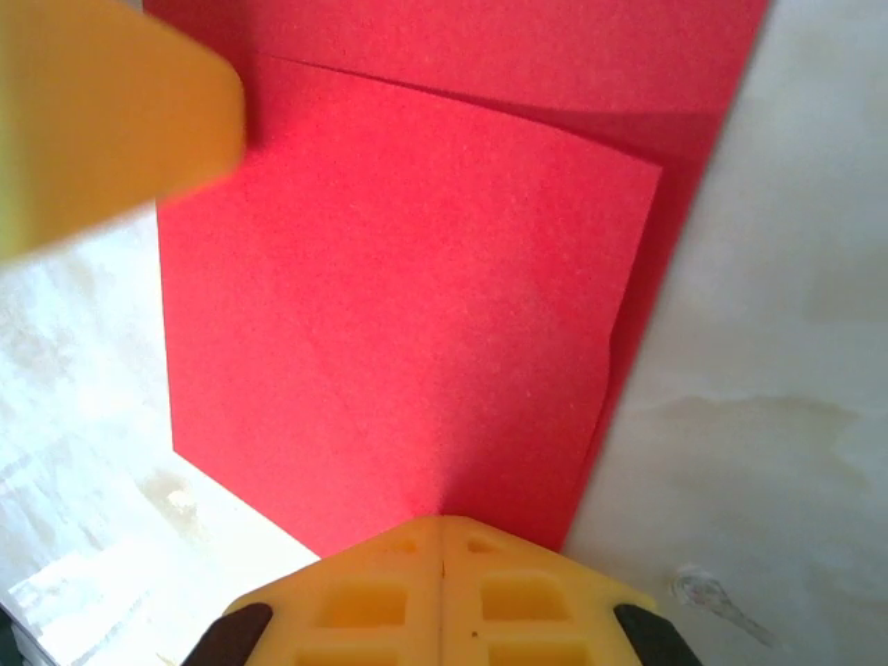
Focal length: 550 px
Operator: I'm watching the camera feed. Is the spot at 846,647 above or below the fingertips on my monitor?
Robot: Below
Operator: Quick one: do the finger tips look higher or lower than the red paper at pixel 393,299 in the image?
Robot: Lower
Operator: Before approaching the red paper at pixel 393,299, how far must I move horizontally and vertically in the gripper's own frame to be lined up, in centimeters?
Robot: 0.8 centimeters left, 4.3 centimeters up
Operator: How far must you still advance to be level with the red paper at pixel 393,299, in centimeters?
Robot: 0.7 centimeters
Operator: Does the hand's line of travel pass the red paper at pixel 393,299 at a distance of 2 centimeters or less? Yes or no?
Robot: No
